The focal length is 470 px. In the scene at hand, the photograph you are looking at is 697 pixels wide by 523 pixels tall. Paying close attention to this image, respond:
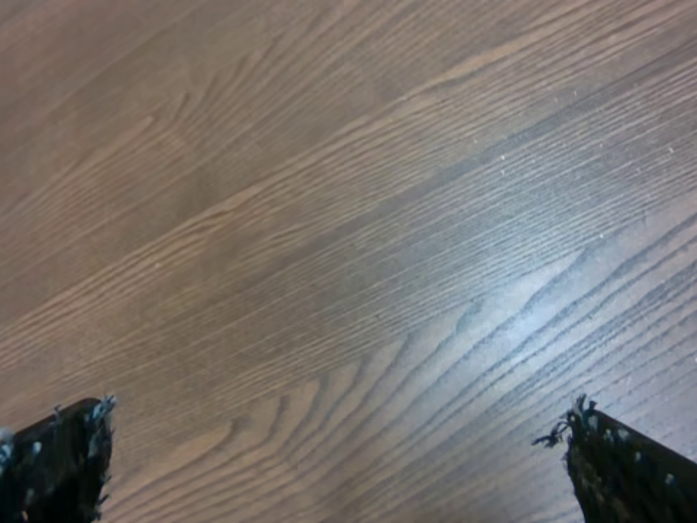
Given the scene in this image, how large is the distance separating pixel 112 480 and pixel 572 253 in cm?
35.0

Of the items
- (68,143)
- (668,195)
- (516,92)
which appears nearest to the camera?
(668,195)

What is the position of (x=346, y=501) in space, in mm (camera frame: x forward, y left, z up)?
(286, 1, -147)

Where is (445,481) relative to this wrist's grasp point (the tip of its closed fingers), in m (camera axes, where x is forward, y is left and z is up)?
(0.178, -0.058, -0.094)

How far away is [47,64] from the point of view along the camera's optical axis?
496 mm

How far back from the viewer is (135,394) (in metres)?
0.349

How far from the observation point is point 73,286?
1.304ft

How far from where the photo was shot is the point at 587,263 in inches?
11.20

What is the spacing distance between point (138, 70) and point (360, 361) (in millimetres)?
355

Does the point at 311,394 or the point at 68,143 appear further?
the point at 68,143

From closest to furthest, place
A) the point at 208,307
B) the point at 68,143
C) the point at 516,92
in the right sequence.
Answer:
the point at 516,92 → the point at 208,307 → the point at 68,143

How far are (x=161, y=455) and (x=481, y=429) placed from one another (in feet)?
0.720

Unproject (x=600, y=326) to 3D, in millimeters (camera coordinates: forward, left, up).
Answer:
(273, -146, -38)

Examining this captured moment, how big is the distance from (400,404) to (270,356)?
0.095 m

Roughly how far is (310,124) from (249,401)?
8.43 inches

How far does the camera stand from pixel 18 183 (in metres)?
0.457

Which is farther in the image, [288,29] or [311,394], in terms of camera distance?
[288,29]

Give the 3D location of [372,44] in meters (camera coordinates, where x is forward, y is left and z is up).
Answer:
(0.378, -0.019, 0.174)

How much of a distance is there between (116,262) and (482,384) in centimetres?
30.3

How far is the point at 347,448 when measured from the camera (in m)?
0.295

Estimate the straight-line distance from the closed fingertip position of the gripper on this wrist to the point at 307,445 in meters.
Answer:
0.225

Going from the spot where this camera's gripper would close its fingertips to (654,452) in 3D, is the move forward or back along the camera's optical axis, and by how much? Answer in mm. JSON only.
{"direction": "back", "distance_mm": 22}

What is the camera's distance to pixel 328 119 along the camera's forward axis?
0.369m

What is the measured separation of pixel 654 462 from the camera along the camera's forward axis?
0.234 feet

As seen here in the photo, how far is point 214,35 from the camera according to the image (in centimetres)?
43.4

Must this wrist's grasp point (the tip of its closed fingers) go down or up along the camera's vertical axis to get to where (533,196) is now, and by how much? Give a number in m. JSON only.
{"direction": "up", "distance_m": 0.076}

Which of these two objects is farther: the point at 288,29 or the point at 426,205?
the point at 288,29
